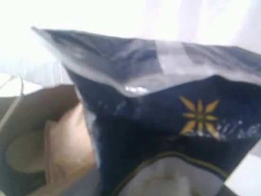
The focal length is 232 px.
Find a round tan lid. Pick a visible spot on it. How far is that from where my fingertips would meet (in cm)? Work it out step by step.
Where the fingertips would meet: pixel (149, 164), depth ≈ 12.0 cm
Round tan lid: pixel (21, 151), depth ≈ 38.1 cm
Ahead = object depth − fingertip depth = 38.1 − 12.0 = 26.1 cm
Right of the fingertips ≈ -20.8 cm
Down from the fingertips ≈ 4.8 cm
Total distance = √(ahead² + right² + down²) = √(26.1² + (-20.8)² + 4.8²) = 33.7 cm
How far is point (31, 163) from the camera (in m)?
0.39
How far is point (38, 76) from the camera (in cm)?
89.7
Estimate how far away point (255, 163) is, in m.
0.71
